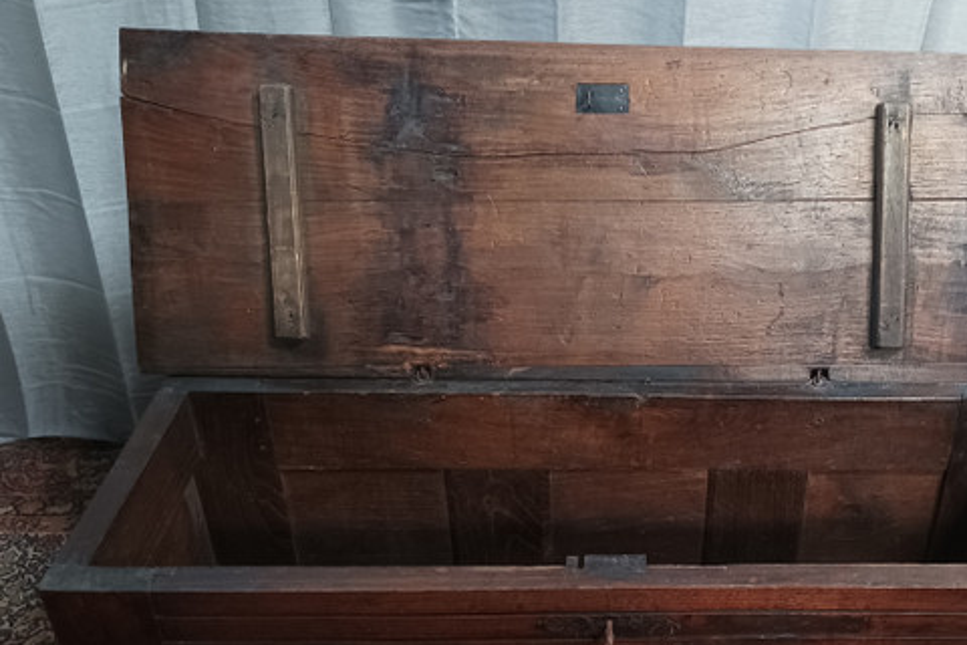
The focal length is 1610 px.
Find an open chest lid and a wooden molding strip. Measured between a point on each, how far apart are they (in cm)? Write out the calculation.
Open chest lid: at (605, 208), depth ≈ 201.1 cm
Wooden molding strip: at (283, 212), depth ≈ 198.0 cm
Gap across the image ≈ 39.6 cm
Depth gap = 201.1 - 198.0 = 3.1 cm
Distance = √(gap across the image² + depth gap²) = √(39.6² + 3.1²) = 39.7 cm
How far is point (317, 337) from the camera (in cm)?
202.8
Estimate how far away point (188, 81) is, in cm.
196.9
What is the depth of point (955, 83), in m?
1.99
